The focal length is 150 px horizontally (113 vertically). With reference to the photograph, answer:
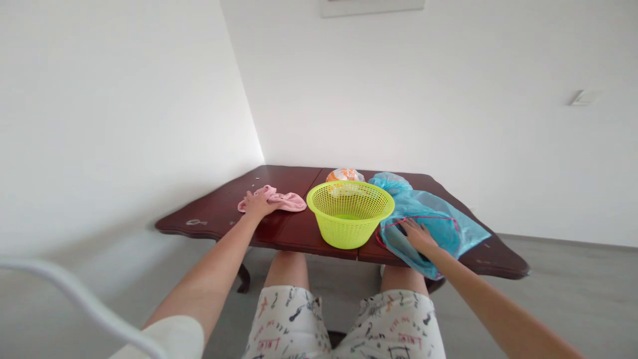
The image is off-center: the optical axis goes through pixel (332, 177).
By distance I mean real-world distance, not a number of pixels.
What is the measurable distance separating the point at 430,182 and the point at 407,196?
20.88 inches

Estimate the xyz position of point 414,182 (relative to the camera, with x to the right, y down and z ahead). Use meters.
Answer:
(0.574, 0.047, 1.082)

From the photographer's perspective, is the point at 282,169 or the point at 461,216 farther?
the point at 282,169

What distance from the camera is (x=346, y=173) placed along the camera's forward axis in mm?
833

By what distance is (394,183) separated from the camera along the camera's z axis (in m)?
0.79

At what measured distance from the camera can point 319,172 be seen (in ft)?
4.00

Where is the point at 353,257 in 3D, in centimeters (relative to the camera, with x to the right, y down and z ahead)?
(7.1, 35.9, 51.9)

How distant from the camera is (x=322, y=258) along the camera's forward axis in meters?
1.24

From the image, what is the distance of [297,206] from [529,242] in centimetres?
193.1

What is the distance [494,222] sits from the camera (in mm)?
1261

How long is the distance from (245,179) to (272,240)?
672 millimetres

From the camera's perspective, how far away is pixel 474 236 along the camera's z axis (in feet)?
1.83

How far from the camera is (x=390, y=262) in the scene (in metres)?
0.51

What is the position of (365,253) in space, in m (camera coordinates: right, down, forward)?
(0.111, 0.337, 0.511)

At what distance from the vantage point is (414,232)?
0.55 m

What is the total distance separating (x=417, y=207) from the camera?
590 mm

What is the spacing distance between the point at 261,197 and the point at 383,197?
0.48m

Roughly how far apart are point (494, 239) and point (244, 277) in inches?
52.04

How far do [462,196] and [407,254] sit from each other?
1.17 meters
